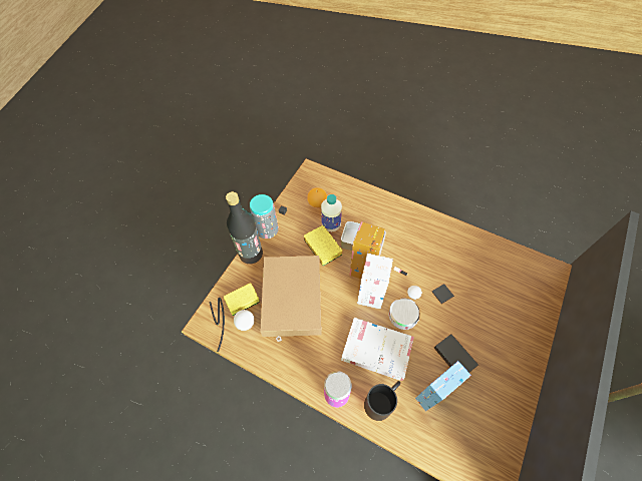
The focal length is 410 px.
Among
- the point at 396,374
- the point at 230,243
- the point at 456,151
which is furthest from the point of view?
the point at 456,151

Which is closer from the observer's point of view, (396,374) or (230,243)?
(396,374)

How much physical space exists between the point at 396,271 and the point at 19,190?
2123 mm

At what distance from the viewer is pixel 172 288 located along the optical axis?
190.3 centimetres

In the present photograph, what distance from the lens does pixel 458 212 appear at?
2.10m

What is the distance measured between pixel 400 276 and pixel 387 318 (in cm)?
14.4

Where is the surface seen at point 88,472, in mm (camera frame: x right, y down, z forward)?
(-869, 869, 1525)

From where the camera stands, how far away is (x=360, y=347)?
1.11 metres

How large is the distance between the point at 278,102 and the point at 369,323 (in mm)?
1809

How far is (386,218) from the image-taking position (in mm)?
1355

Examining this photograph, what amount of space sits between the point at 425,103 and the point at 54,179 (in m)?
2.19

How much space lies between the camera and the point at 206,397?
1.66 m

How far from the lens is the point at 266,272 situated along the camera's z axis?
1.20 m

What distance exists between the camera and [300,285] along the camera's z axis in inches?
46.52

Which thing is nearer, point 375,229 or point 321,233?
point 375,229

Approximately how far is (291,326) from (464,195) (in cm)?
141.2

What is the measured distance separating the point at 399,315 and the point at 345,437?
70.8 cm

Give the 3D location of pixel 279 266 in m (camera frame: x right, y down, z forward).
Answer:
(-0.124, 0.076, 1.214)

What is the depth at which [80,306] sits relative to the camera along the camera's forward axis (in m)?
1.86

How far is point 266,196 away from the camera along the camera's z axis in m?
1.22

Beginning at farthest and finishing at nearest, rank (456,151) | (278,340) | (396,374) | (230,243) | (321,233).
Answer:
(456,151) → (230,243) → (321,233) → (278,340) → (396,374)

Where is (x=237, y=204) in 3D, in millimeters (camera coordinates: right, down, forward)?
(-216, -92, 1049)
